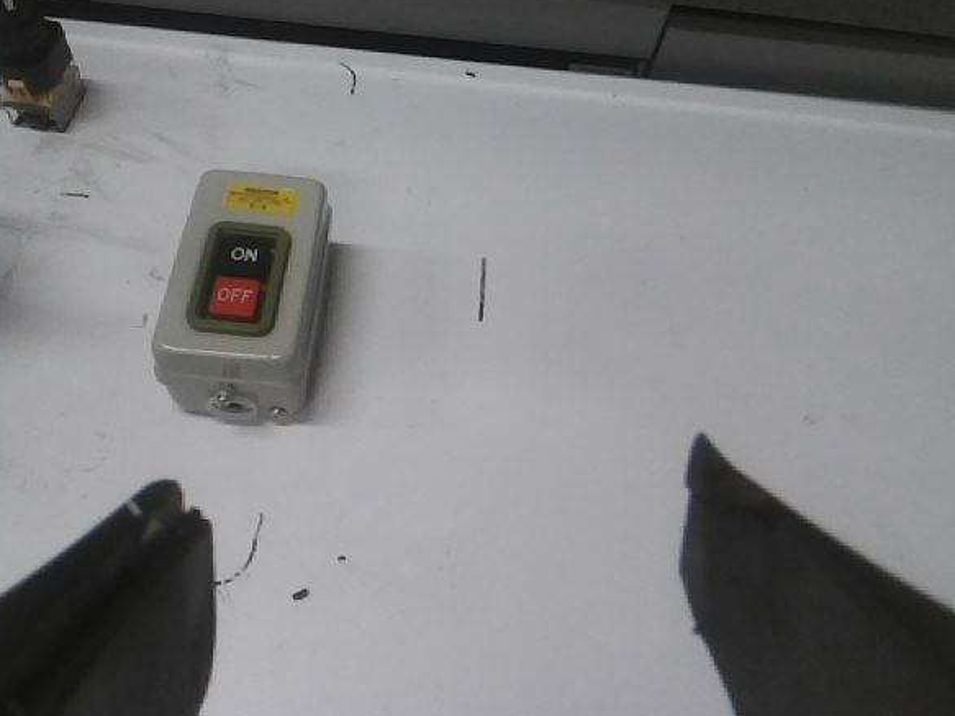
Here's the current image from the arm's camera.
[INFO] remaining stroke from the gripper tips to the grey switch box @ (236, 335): 18.7 cm
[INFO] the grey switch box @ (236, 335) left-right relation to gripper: Left
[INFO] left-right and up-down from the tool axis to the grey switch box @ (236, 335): 7.7 cm left, then 4.6 cm down
